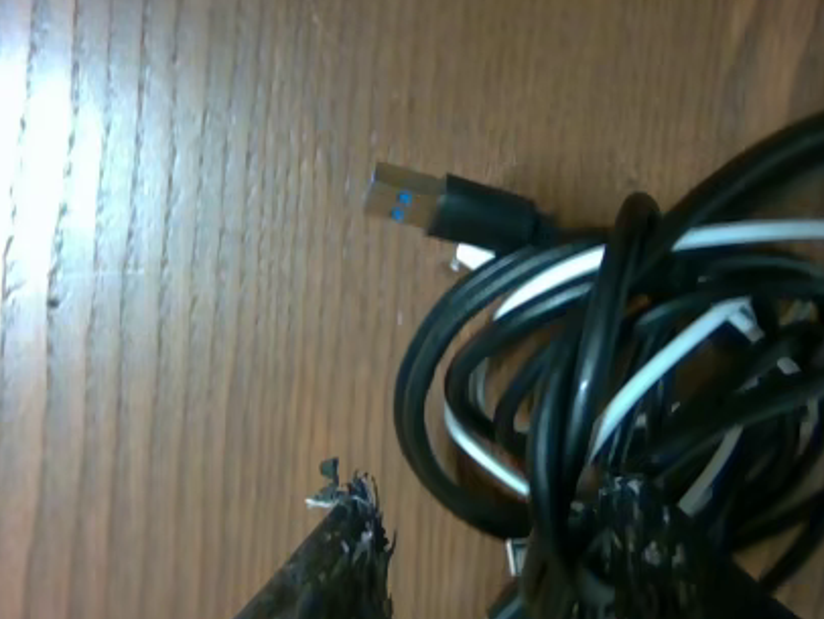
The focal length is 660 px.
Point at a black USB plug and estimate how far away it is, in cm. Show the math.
Location: (469, 212)
Edge pixels: (369, 185), (549, 236)
Apparent size = √((549 − 369)² + (236 − 185)²) = 187 px
Physical size ≈ 4.6 cm
Depth = focal length × physical size ÷ apparent size = 660 × 4.6 ÷ 187 = 16.2 cm
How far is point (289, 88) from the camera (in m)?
0.157
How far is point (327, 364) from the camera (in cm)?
16.8
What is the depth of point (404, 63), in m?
0.161
